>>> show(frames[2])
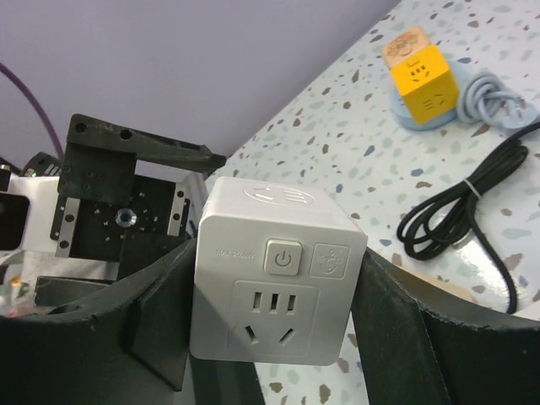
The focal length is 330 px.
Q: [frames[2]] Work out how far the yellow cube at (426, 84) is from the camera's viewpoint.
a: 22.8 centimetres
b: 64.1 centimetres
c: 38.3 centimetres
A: c
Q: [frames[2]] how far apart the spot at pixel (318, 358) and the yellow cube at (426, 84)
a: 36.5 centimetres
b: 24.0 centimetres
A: a
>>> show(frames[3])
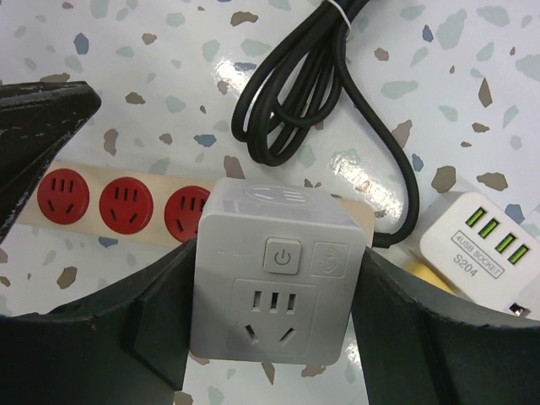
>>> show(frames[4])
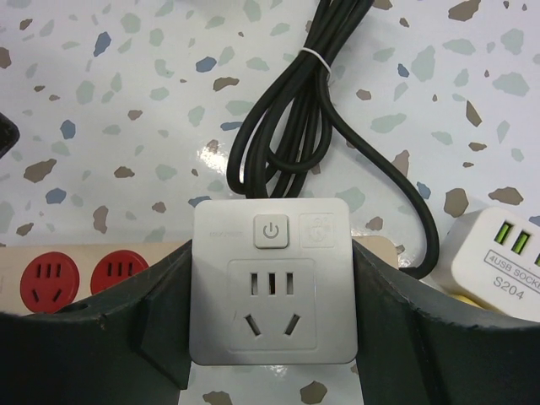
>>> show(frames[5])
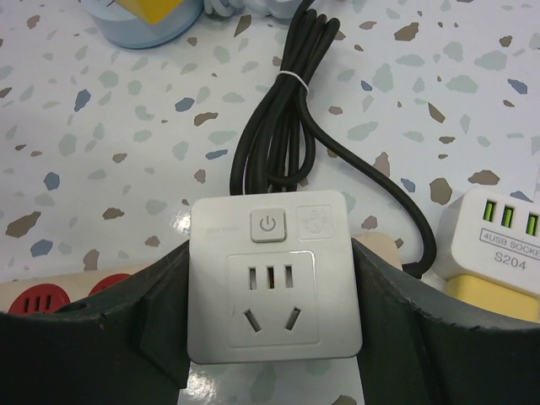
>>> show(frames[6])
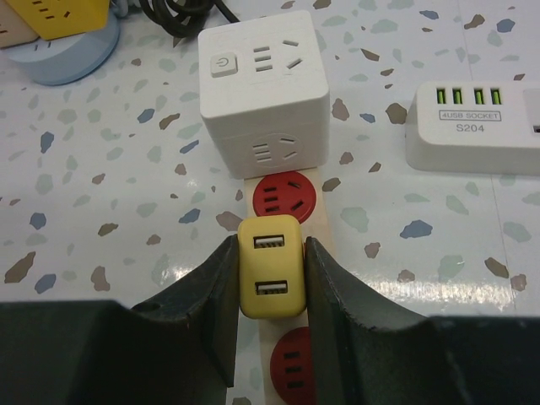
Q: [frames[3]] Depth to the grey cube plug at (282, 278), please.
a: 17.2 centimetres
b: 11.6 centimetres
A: b
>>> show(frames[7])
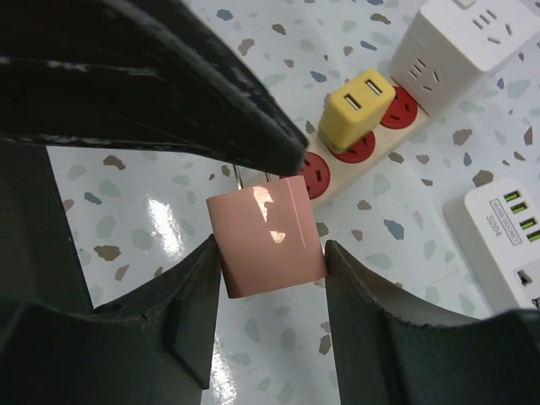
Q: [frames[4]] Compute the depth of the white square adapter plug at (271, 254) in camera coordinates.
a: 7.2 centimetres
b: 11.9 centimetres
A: b
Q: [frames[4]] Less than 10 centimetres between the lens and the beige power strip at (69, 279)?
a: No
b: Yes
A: a
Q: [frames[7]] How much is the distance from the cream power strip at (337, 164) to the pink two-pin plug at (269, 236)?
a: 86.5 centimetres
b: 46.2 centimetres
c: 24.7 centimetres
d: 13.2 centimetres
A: d
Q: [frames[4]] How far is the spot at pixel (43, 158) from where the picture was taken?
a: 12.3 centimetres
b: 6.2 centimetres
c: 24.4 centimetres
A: c
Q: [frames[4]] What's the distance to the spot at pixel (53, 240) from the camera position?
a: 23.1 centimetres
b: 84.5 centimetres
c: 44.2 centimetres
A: a
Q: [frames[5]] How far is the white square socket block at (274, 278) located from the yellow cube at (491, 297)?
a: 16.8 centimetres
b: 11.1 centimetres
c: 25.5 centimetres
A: b
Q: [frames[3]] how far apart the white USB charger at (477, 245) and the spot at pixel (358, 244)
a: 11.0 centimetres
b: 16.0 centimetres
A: a
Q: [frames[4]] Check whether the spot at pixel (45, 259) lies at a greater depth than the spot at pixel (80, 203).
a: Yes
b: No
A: b
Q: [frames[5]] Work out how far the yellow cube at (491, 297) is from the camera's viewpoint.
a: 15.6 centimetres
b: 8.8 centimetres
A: a
